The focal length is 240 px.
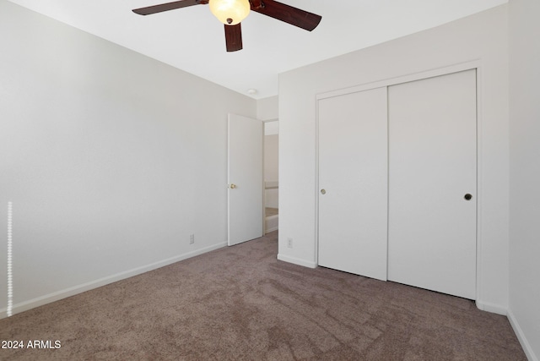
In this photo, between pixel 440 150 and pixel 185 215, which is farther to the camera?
pixel 185 215

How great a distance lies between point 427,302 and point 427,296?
120 millimetres

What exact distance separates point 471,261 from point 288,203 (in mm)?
1842

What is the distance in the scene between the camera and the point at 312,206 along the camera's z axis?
2.87 meters

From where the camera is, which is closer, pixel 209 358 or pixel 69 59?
pixel 209 358

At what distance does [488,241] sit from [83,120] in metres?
3.72

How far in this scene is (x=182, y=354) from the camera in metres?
1.46

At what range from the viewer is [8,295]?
1.87 meters

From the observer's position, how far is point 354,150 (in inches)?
103

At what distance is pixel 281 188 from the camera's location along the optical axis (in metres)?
3.11

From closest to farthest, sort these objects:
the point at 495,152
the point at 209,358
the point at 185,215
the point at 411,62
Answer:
the point at 209,358
the point at 495,152
the point at 411,62
the point at 185,215

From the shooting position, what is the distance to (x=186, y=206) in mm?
3145

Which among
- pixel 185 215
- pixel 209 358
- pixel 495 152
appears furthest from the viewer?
pixel 185 215

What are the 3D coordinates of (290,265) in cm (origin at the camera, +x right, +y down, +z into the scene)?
(25, 105, 292)

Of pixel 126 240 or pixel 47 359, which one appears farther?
pixel 126 240

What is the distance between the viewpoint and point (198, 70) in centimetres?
311

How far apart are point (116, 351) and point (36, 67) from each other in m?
2.30

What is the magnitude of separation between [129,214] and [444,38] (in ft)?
11.6

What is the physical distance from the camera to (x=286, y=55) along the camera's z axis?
266 cm

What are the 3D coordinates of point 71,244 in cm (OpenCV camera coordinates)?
(-183, 59, 219)

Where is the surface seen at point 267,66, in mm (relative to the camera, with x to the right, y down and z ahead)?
(-37, -1411, 2938)

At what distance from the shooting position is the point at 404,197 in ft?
7.76

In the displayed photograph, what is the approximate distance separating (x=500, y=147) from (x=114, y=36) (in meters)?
3.58
